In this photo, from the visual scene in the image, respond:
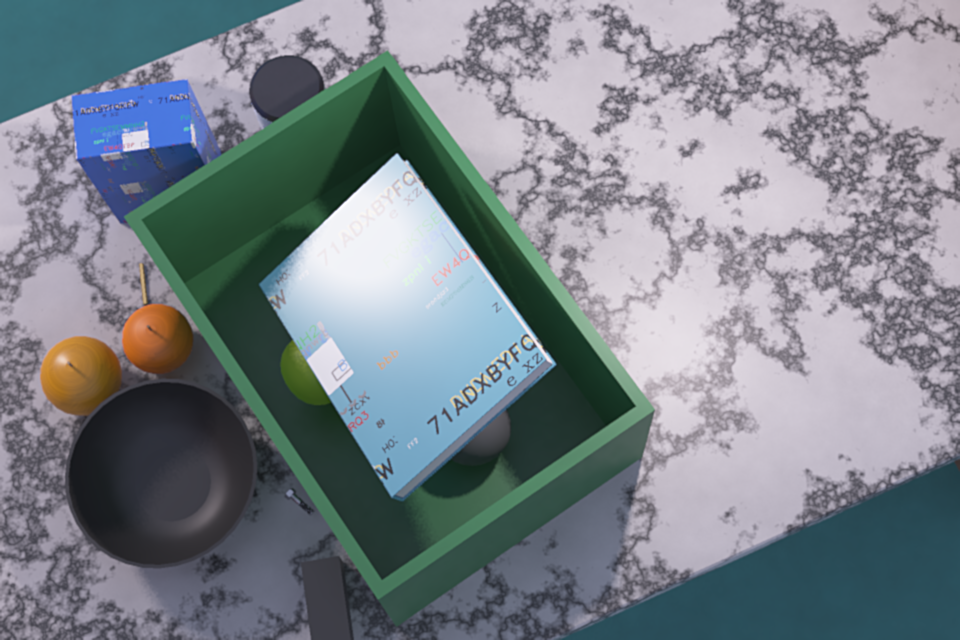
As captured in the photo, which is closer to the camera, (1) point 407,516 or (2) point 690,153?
(1) point 407,516

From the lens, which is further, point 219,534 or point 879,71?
point 879,71

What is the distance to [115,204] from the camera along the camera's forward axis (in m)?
1.505

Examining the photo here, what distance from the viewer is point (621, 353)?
1496 millimetres

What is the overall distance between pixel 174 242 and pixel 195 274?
87 mm

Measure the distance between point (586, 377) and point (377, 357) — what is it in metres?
0.191

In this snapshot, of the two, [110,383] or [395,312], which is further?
[110,383]

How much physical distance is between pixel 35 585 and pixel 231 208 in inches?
14.55

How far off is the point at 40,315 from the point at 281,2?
109.4 centimetres

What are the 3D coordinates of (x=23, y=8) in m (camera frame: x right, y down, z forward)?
(-0.688, -0.470, 2.520)

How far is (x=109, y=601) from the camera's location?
4.745 feet

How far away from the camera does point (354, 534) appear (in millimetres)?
1453

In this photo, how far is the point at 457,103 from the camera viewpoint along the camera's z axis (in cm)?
157.5

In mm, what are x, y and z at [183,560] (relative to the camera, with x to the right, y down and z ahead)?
(-249, 202, 1401)

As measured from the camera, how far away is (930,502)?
224.9cm

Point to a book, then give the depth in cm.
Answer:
[404,328], 133.9 cm

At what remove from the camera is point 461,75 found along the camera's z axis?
158.3 centimetres

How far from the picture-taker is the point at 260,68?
145.9 centimetres

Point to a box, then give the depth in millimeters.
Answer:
(140, 141), 1405 millimeters
